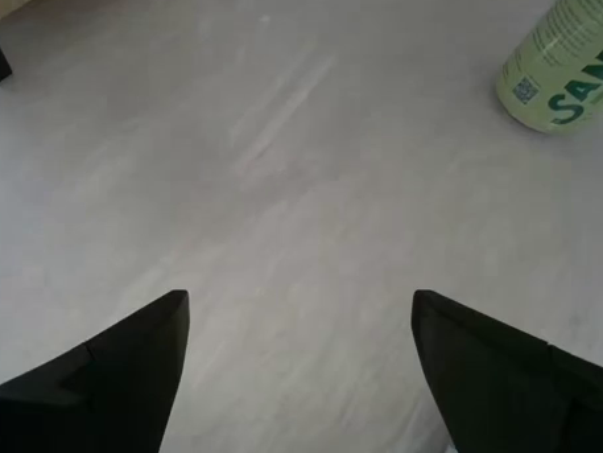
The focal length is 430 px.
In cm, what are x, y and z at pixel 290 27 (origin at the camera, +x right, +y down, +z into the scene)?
(-0.8, -13.7, 29.5)

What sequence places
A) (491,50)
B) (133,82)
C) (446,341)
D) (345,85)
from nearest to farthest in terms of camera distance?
(446,341) < (133,82) < (345,85) < (491,50)

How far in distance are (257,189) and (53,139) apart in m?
0.11

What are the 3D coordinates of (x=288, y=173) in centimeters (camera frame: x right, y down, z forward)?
(-0.8, -3.0, 24.1)

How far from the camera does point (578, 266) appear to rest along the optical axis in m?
0.26

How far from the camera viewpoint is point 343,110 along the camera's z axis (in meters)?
0.27

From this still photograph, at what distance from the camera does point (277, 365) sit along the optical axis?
0.19 meters

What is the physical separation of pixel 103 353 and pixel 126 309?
5.15 inches

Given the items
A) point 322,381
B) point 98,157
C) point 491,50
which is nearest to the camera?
point 322,381

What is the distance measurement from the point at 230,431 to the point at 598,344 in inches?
7.74

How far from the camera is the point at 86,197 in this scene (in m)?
0.21

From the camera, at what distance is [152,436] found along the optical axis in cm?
7.8

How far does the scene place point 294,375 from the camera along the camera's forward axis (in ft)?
0.63

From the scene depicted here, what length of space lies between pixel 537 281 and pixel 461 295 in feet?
0.16

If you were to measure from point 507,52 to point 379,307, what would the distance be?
23.4cm

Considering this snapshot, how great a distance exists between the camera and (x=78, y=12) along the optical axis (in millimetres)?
259

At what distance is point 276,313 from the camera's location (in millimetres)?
204

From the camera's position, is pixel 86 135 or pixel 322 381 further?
pixel 86 135

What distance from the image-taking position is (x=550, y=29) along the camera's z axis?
9.99 inches

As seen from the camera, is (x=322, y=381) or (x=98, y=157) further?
(x=98, y=157)

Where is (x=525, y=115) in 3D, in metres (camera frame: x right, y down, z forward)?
(0.141, -0.070, 0.286)

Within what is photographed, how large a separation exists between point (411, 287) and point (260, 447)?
108 millimetres
